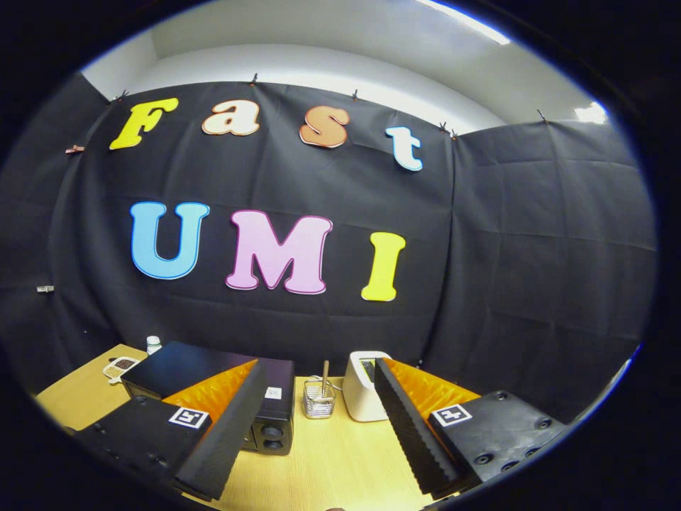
Input: How far is the spot at pixel (396, 277) to the black cloth wall at (502, 284) in centimetres? Just the number.
Output: 47.1
Input: Estimate depth: the white appliance at (362, 387). I need it in centimetres. Just the number.
Output: 44.9
Input: Along the viewing direction, how far away is the black cloth wall at (502, 284) in centimetres? Just the number.
Output: 78.5
